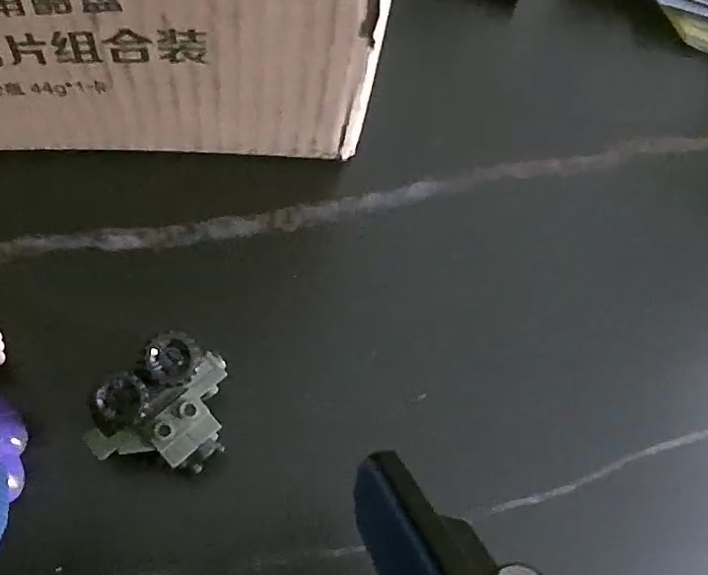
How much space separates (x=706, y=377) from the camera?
19.9 cm

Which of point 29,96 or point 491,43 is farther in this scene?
point 491,43

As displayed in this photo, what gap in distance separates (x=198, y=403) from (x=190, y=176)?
0.287 ft

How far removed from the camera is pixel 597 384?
189 millimetres

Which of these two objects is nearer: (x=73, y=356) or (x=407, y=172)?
(x=73, y=356)

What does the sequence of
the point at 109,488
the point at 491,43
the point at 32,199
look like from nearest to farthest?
the point at 109,488, the point at 32,199, the point at 491,43

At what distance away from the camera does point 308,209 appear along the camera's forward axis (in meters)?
0.20

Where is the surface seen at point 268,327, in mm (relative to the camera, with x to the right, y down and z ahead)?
(-25, 12, 179)

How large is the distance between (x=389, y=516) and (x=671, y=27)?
33.8 centimetres

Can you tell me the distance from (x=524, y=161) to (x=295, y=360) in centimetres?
12.1

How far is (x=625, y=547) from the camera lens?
166 mm

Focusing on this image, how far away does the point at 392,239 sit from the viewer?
0.20 meters

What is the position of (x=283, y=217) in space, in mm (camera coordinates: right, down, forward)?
(-23, -23, 198)

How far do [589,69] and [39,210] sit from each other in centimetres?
24.8

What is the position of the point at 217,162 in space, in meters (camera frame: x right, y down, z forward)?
(-0.046, -0.043, 0.203)

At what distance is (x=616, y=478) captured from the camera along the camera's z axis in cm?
17.6

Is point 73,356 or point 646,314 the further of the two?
point 646,314

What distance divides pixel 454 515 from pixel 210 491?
6.9 centimetres

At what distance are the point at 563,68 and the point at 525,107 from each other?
42 mm

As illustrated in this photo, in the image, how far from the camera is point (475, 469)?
6.71 inches

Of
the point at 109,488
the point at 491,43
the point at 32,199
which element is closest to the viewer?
the point at 109,488

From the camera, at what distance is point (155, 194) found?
0.635ft

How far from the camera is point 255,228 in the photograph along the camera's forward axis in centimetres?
19.4
